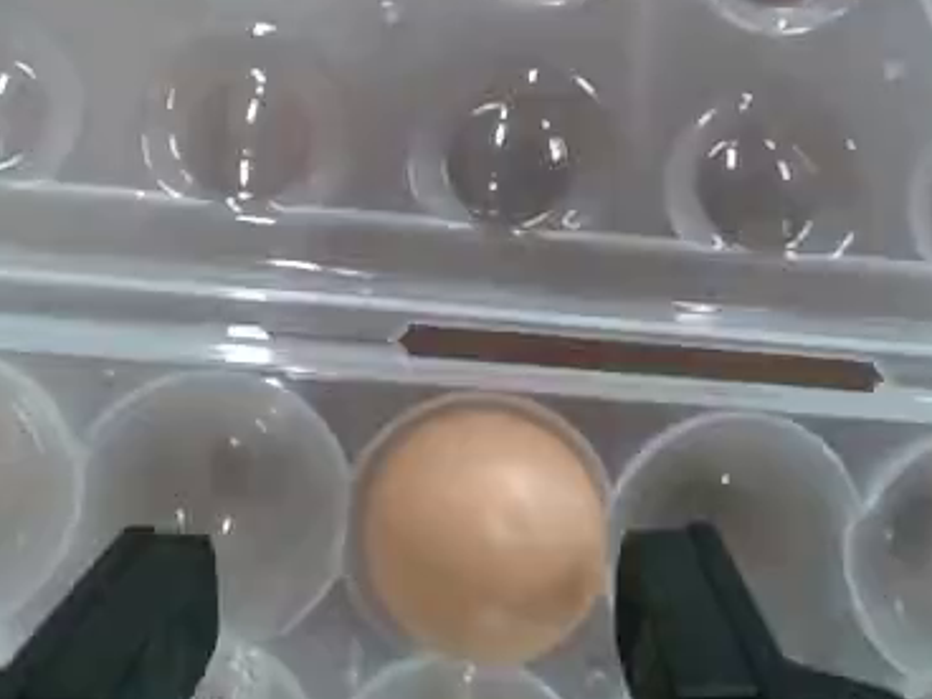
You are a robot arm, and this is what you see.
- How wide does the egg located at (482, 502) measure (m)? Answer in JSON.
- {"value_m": 0.042}
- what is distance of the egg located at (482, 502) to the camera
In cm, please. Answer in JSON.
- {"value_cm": 16.1}
